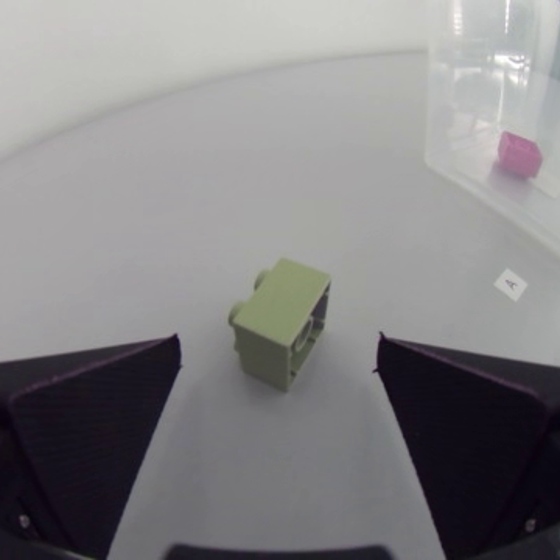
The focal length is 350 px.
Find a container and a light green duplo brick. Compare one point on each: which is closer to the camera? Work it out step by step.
Container: pixel (543, 69), depth ~ 26.8 cm
Light green duplo brick: pixel (277, 321), depth ~ 10.3 cm
Compare the depths: 10.3 < 26.8
Closer: light green duplo brick
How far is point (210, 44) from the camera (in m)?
0.36
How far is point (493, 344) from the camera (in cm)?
12.6
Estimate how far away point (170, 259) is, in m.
0.17
